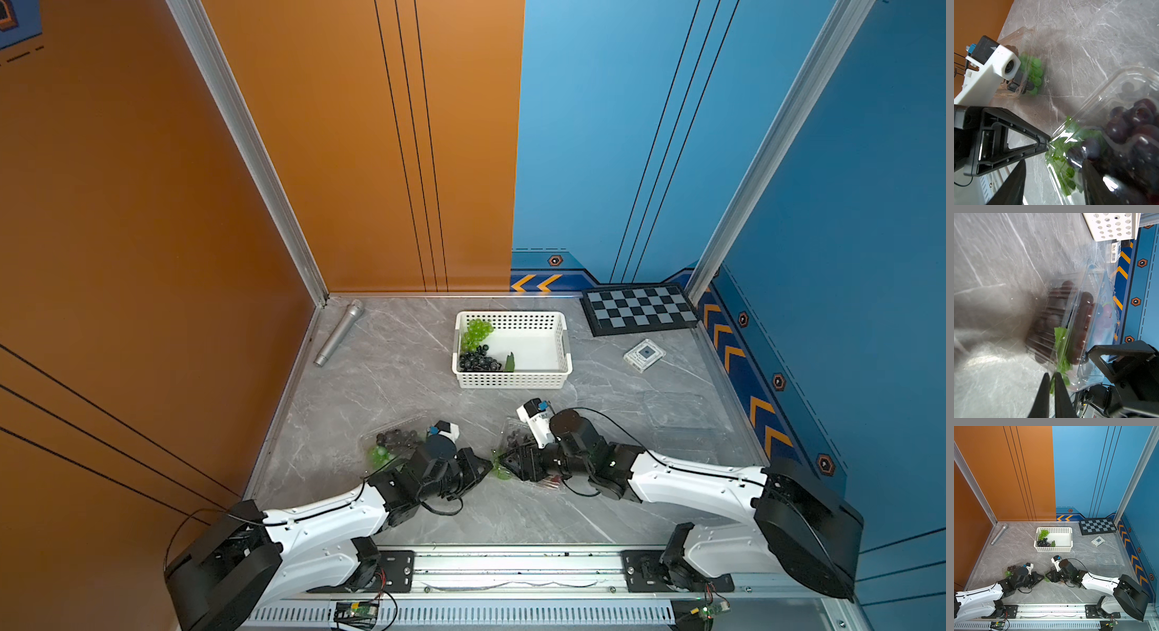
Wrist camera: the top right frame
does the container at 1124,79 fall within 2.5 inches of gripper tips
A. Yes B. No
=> B
